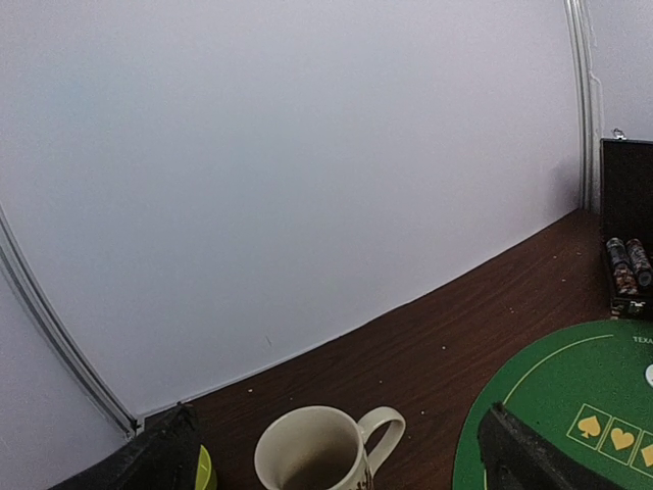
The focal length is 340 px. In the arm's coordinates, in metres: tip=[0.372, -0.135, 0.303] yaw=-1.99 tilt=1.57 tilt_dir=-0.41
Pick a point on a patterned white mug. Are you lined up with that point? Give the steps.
Patterned white mug: pixel (309, 449)
Where the gripper would land if lowered straight down: below the image
Gap right in the image ≈ -0.078 m
Gap up in the image ≈ 0.125 m
Image right, in the arm's axes = (cos(yaw), sin(yaw)) = (cos(-1.99), sin(-1.99)) = (-0.407, -0.913)
Image up, in the arm's axes = (-sin(yaw), cos(yaw)) = (0.913, -0.407)
Move = gap right · image right + gap up · image up = -0.078 · (-0.407, -0.913) + 0.125 · (0.913, -0.407) = (0.146, 0.020) m
New position = tip + move = (0.372, -0.135) + (0.146, 0.020) = (0.518, -0.115) m
Length of the move = √(0.146² + 0.020²) = 0.147 m
Lined up (within 0.02 m)? 0.147 ≥ 0.02, so no
